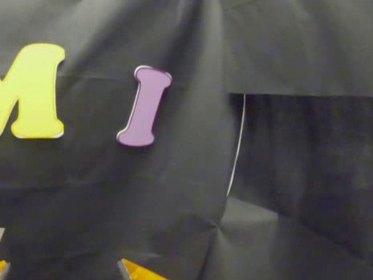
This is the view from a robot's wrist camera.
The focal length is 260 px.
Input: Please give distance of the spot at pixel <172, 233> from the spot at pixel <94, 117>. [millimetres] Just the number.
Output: 582
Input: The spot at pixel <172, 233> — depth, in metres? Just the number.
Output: 0.945
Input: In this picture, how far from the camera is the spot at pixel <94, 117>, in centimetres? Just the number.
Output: 72.4
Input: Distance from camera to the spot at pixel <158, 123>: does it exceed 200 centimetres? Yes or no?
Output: no
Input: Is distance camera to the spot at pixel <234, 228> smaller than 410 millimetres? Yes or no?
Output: no
